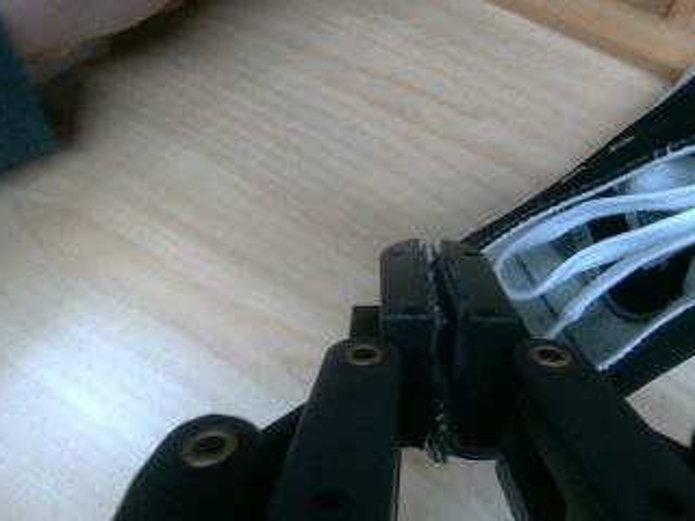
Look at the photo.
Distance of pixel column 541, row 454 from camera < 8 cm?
yep

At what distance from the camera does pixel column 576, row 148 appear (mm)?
Around 195 mm.

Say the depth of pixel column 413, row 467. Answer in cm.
Approximately 16.5 cm.

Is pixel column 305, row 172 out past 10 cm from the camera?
yep

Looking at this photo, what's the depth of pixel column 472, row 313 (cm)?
It's about 7.7 cm away.

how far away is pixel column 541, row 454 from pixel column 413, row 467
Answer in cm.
About 11.6 cm, straight-line.

